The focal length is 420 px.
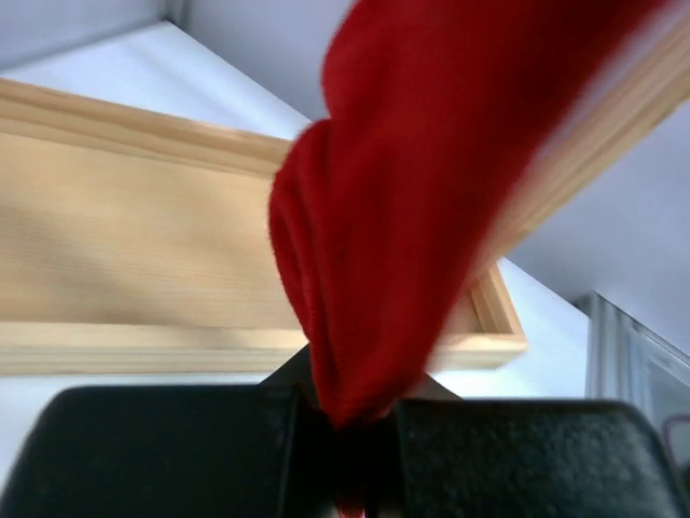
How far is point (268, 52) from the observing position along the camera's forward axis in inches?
23.37

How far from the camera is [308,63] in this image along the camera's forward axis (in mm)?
578

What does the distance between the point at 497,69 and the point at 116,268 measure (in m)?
0.354

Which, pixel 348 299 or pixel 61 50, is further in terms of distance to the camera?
pixel 61 50

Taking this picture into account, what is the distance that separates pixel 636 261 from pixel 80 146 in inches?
26.27

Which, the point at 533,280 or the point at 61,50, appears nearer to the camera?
the point at 61,50

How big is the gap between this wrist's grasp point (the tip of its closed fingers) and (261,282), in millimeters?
256

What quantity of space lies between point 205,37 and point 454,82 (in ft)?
2.199

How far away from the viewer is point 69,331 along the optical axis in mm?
260

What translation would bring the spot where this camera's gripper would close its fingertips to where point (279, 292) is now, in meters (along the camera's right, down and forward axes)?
(-0.067, 0.012, 0.244)

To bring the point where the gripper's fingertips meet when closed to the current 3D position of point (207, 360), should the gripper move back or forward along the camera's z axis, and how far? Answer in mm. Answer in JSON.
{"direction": "forward", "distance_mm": 160}

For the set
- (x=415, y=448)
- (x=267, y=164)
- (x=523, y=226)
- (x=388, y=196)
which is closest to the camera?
(x=415, y=448)

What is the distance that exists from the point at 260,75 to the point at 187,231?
13.32 inches

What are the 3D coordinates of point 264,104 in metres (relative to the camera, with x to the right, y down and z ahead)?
(-0.113, -0.205, 0.554)

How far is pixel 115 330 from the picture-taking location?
0.890ft

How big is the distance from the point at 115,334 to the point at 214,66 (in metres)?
0.418

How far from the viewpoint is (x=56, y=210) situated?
0.348 metres

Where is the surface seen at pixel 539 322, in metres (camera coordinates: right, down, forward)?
(0.238, 0.078, 0.528)

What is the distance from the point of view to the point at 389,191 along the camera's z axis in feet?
0.251

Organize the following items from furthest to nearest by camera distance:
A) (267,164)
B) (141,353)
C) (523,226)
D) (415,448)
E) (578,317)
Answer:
1. (578,317)
2. (267,164)
3. (523,226)
4. (141,353)
5. (415,448)

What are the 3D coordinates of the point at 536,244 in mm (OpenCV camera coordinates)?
(264, -22, 597)

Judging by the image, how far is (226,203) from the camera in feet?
1.398

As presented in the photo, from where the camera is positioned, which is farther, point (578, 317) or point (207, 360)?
point (578, 317)

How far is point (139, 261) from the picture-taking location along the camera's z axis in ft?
1.159

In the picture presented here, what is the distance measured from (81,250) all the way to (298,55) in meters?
0.392

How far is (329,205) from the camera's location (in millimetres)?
83

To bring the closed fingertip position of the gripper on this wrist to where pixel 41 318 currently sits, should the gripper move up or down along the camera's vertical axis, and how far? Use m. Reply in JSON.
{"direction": "down", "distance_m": 0.023}
